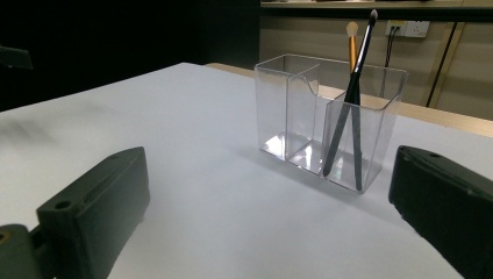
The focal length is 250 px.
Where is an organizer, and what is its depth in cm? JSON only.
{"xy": [301, 83], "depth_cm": 22.2}
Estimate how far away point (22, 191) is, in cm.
26.8
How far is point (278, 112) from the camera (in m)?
0.257
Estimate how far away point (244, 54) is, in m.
1.427
